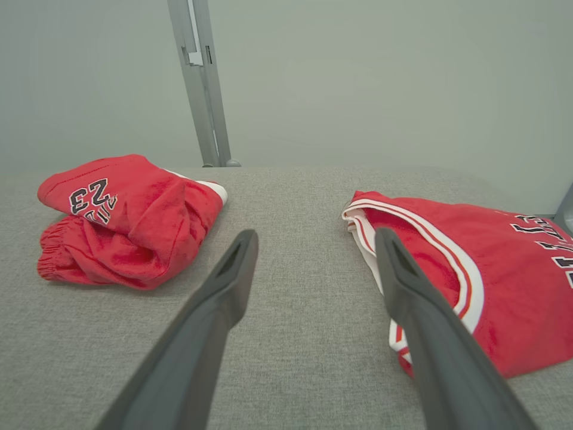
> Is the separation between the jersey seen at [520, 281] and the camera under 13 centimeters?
no
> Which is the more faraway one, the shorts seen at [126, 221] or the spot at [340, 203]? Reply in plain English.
Farther: the spot at [340, 203]
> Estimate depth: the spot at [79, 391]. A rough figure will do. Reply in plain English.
It's about 18 centimeters away.
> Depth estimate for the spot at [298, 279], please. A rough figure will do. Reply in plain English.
Maybe 24 centimeters.
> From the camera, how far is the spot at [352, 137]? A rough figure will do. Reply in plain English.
That's 69 centimeters.
